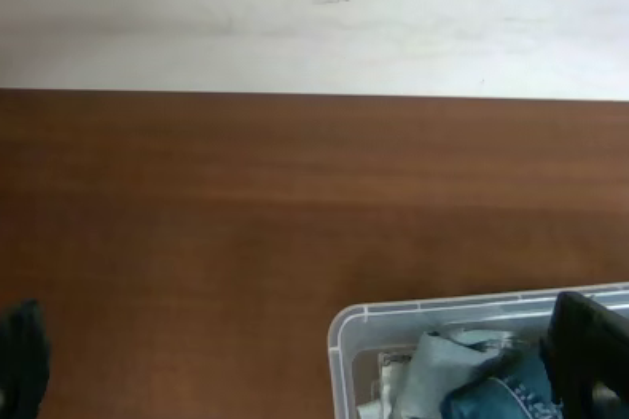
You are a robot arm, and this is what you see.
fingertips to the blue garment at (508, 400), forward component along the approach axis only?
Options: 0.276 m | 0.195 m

0.195 m

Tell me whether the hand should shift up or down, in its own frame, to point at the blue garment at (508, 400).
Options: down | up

down

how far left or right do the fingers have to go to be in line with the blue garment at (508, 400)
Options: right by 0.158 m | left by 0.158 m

right by 0.158 m

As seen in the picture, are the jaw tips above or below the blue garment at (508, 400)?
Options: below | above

above

